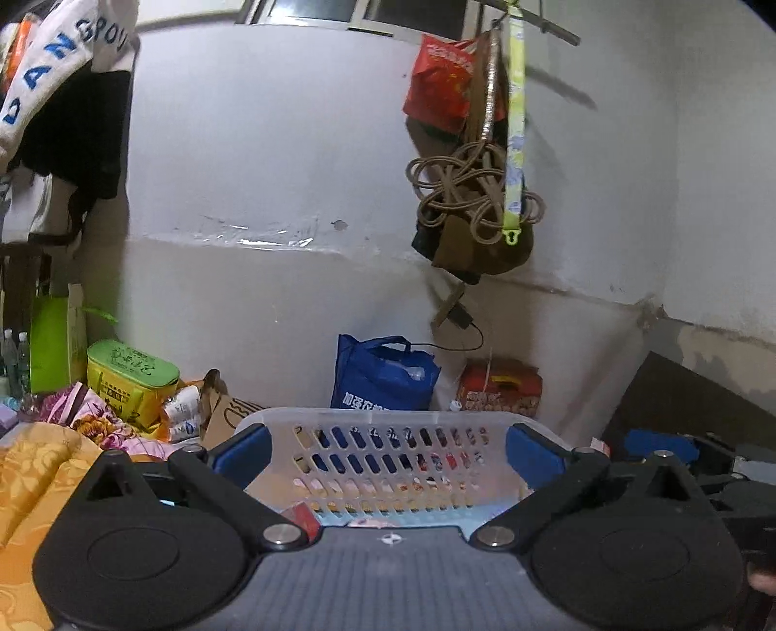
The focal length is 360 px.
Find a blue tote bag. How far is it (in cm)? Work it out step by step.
Location: (382, 373)
Edges: (334, 371), (439, 374)
Size in pixels = √((439 - 334)² + (374 - 371)²) = 105 px
Actual size ≈ 26.7 cm
Depth = focal length × actual size / size in pixels = 360 × 26.7 / 105 = 91.5 cm
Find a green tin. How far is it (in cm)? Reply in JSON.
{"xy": [131, 373], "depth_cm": 76.9}
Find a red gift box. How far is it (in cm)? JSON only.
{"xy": [499, 388], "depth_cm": 103.3}
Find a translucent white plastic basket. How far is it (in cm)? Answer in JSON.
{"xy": [388, 422], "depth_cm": 31.8}
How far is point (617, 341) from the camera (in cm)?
110.8
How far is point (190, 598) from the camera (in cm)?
3.8
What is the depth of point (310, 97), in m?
0.78
